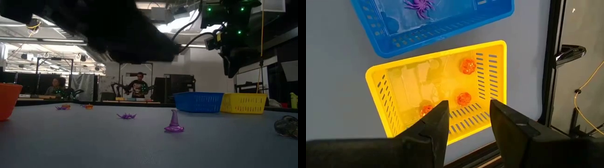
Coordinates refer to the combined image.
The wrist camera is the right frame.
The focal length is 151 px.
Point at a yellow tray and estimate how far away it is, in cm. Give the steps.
Pixel: (394, 112)
Edges: (377, 112), (506, 85)
Size in the image = √((506 − 377)² + (112 − 85)²) = 132 px
True size ≈ 15.5 cm
Depth = focal length × true size / size in the image = 151 × 15.5 / 132 = 17.7 cm
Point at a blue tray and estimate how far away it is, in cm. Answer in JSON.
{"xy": [399, 44], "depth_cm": 14.5}
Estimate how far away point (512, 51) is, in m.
0.258
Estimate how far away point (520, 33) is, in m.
0.254
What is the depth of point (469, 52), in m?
0.219
